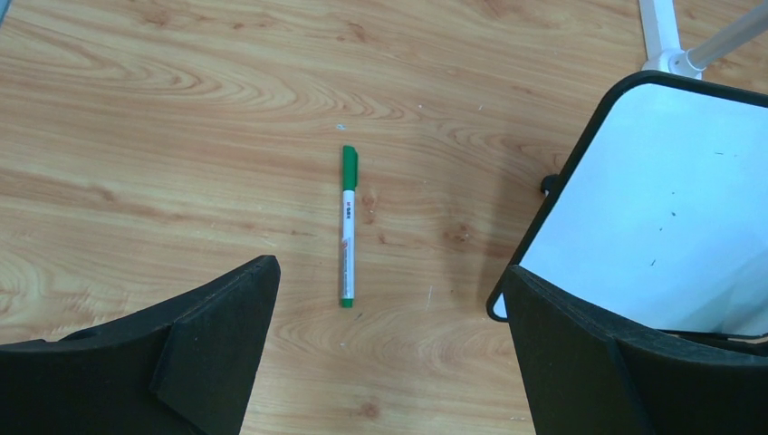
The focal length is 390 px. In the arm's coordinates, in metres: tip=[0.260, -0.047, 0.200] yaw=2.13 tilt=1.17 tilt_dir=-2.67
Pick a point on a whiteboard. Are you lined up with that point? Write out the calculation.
Whiteboard: pixel (648, 244)
Where the gripper would land if it went straight down: (343, 304)
Gap right in the image ≈ 0.220 m
Gap up in the image ≈ 0.046 m
Image right, in the arm's axes = (cos(yaw), sin(yaw)) = (cos(2.13), sin(2.13)) = (-0.531, 0.848)
Image up, in the arm's axes = (-sin(yaw), cos(yaw)) = (-0.848, -0.531)
Move = gap right × image right + gap up × image up = 0.220 × (-0.531, 0.848) + 0.046 × (-0.848, -0.531) = (-0.156, 0.162) m
Goal = tip + move = (0.260, -0.047) + (-0.156, 0.162) = (0.104, 0.115) m
Distance to move = √((-0.156)² + 0.162²) = 0.225 m
Lined up (within 0.02 m)? 0.225 ≥ 0.02, so no
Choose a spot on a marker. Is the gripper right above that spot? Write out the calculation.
Marker: pixel (348, 151)
Where the gripper would land if it went straight down: (343, 304)
Gap right in the image ≈ -0.004 m
Gap up in the image ≈ 0.133 m
Image right, in the arm's axes = (cos(yaw), sin(yaw)) = (cos(2.13), sin(2.13)) = (-0.531, 0.848)
Image up, in the arm's axes = (-sin(yaw), cos(yaw)) = (-0.848, -0.531)
Move = gap right × image right + gap up × image up = -0.004 × (-0.531, 0.848) + 0.133 × (-0.848, -0.531) = (-0.111, -0.074) m
Goal = tip + move = (0.260, -0.047) + (-0.111, -0.074) = (0.149, -0.121) m
Distance to move = √((-0.111)² + (-0.074)²) = 0.133 m
Lined up (within 0.02 m)? 0.133 ≥ 0.02, so no
